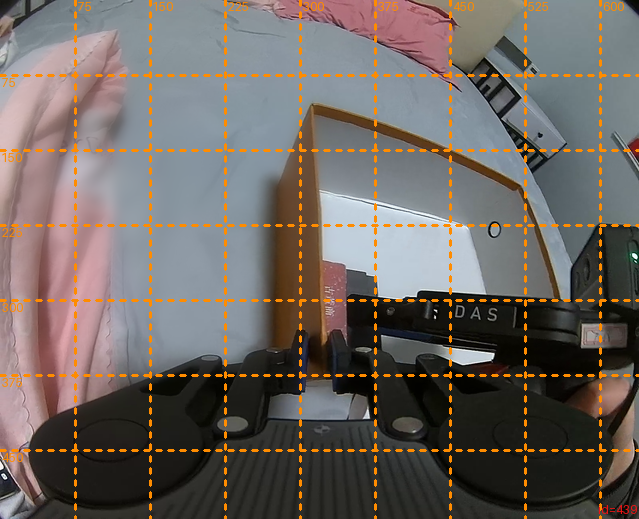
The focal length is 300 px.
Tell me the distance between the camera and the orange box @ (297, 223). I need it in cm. The depth is 22.1 centimetres.
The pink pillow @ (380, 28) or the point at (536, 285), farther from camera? The farther one is the pink pillow @ (380, 28).
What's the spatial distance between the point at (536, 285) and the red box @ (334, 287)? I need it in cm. Roughly 28.3 centimetres.
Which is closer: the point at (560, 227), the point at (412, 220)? The closer one is the point at (412, 220).
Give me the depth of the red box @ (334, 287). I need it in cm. 19.0 centimetres from the camera.
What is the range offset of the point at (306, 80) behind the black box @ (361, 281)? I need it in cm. It's 25.4 centimetres farther away.
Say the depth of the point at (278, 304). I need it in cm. Close to 25.3 centimetres.
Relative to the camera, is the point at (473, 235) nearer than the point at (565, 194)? yes
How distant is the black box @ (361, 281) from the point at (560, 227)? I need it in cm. 156.1 centimetres
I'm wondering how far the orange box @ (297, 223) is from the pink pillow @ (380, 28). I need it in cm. Roughly 95.1 centimetres.
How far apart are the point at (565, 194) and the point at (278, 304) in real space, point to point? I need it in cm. Roughly 163.2 centimetres.
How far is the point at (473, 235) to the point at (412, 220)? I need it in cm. About 11.3 centimetres.
